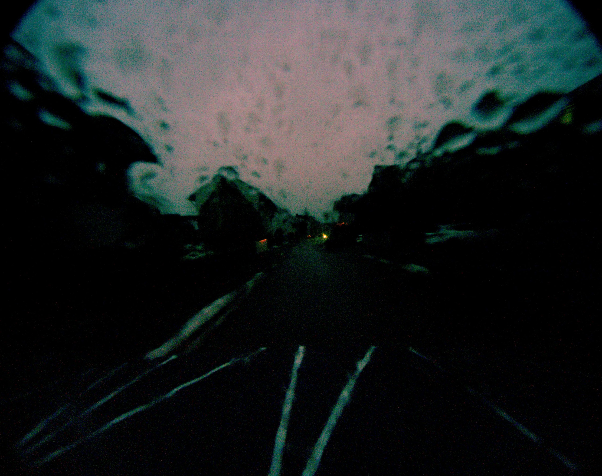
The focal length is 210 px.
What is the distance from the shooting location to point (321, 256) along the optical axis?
17527mm

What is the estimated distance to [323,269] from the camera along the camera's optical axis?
1108 cm

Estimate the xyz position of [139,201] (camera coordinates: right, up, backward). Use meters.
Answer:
(-7.01, 1.65, -9.09)

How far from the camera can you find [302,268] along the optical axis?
11636 mm

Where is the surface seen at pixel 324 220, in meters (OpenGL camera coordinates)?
(4.78, 4.22, -45.80)

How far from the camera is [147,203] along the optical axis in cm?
931

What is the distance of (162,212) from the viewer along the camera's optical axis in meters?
10.1

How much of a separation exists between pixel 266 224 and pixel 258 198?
18.6 feet

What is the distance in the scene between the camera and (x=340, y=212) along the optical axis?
61380 millimetres

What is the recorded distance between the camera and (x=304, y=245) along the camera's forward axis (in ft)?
125

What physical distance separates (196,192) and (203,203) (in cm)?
160

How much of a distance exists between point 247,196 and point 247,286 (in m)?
23.4

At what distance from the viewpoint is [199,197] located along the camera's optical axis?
28.4 m

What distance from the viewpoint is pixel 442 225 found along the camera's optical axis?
15890 millimetres

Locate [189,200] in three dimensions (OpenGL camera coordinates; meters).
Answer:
(-15.22, 5.33, -28.61)
